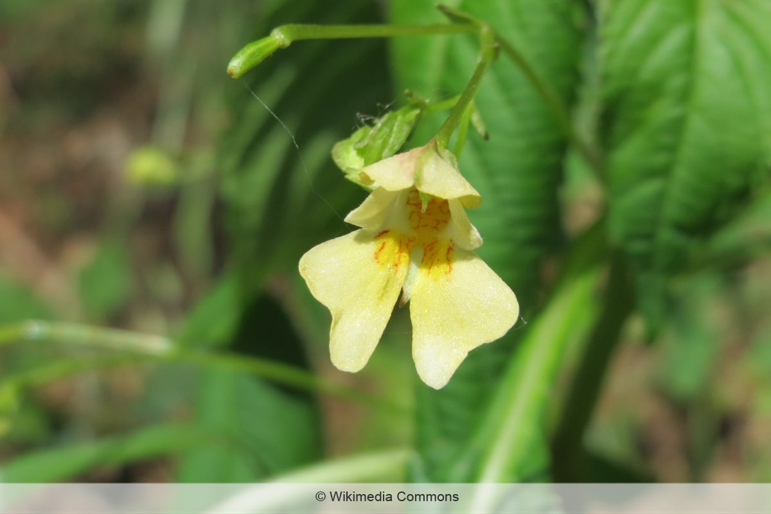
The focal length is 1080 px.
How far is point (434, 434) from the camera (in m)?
0.064
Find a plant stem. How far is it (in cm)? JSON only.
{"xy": [590, 377], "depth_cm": 6.9}
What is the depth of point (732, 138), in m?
0.056
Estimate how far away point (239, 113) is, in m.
0.078
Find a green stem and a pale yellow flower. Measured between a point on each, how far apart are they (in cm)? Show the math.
Green stem: at (329, 32), depth ≈ 4.9 cm
Pale yellow flower: at (411, 268), depth ≈ 5.3 cm
Gap across the image ≈ 1.1 cm
Depth gap = 5.3 − 4.9 = 0.4 cm
Distance = √(gap across the image² + depth gap²) = √(1.1² + 0.4²) = 1.2 cm
